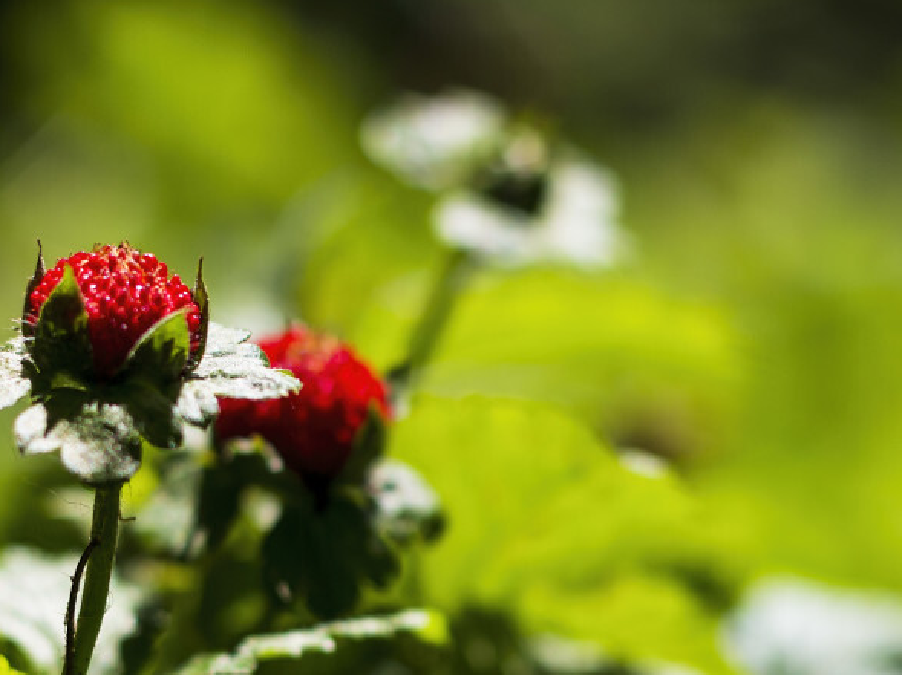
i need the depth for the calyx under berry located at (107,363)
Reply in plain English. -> Around 16 cm.
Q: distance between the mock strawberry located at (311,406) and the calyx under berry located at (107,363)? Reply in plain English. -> I get 2 cm.
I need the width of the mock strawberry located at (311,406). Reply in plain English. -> Close to 1 cm.
